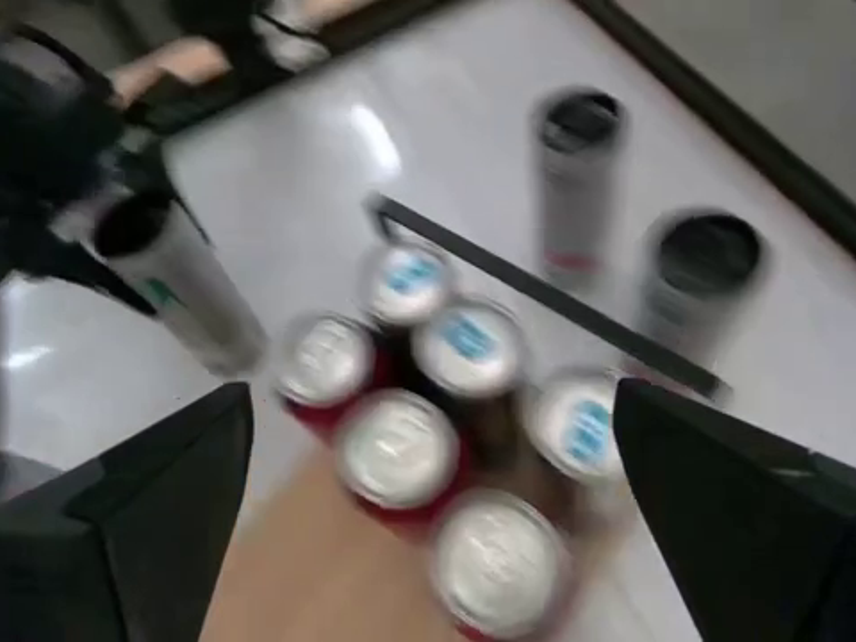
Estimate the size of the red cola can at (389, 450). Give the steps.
True size ≈ 6.3 cm
Endpoints: (348, 416), (450, 499)
Size in pixels = √((450 − 348)² + (499 − 416)²) = 132 px
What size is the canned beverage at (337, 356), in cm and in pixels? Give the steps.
True size ≈ 5.8 cm
Endpoints: (285, 404), (367, 330)
Size in pixels = √((367 − 285)² + (404 − 330)²) = 110 px
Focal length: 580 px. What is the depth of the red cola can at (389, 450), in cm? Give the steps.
Depth = focal length × true size / size in pixels = 580 × 6.3 / 132 = 27.7 cm
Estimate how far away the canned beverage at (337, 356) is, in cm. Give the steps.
Depth = focal length × true size / size in pixels = 580 × 5.8 / 110 = 30.6 cm
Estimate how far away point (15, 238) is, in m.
0.31
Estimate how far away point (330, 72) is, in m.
0.70
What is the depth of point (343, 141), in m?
0.64
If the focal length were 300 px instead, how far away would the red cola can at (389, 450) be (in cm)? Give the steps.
Depth = focal length × true size / size in pixels = 300 × 6.3 / 132 = 14.3 cm
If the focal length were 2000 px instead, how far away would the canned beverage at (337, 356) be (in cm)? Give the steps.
Depth = focal length × true size / size in pixels = 2000 × 5.8 / 110 = 105.5 cm
